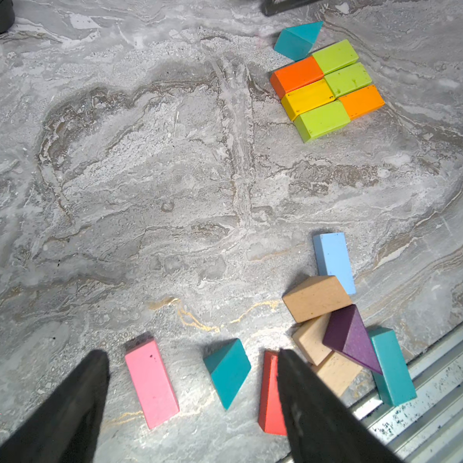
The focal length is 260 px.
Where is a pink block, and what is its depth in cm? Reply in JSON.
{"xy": [149, 375], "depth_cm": 22.7}
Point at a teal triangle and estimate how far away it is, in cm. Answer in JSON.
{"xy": [306, 31], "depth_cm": 31.4}
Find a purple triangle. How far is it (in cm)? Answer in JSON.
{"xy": [347, 338], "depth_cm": 22.6}
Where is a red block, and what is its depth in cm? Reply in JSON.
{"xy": [270, 409], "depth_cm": 23.5}
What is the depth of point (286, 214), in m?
0.291
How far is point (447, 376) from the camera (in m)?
0.273
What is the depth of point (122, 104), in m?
0.293
